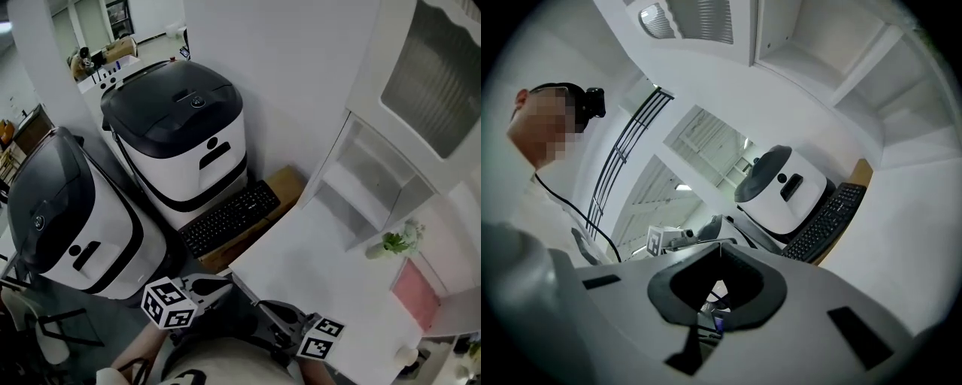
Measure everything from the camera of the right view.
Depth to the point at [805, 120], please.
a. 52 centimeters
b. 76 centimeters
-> a.
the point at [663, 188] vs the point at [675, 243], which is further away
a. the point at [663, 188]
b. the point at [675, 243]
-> a.
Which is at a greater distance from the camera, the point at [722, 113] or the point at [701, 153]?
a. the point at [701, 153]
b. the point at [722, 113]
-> a.
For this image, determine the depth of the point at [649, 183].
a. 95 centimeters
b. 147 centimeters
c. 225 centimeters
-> c.
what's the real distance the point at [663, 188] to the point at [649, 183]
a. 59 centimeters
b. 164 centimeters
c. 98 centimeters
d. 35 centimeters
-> a.
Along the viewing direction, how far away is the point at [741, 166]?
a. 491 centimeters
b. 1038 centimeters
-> a.
